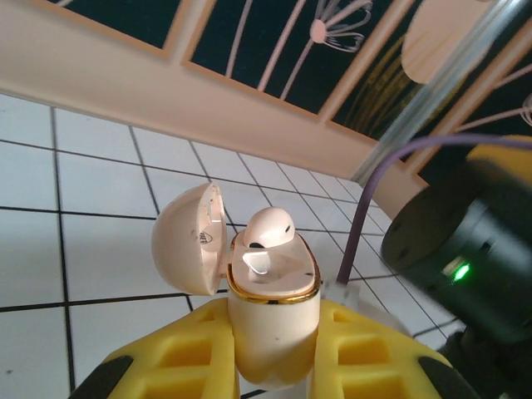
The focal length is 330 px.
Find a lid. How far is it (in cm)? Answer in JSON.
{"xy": [189, 238], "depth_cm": 6.9}
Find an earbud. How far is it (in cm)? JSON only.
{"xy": [270, 228], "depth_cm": 8.8}
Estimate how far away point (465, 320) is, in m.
0.147
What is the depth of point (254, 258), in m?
0.082
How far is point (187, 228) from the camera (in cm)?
7.0
